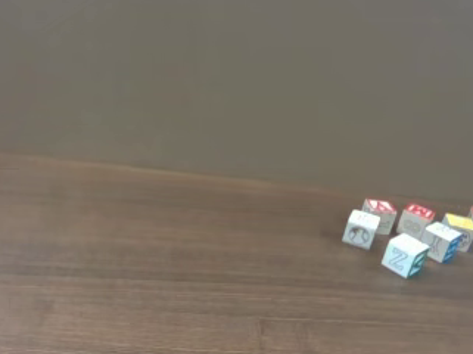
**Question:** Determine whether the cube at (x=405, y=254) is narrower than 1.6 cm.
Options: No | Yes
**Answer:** No

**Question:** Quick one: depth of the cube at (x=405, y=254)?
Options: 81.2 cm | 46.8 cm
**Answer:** 46.8 cm

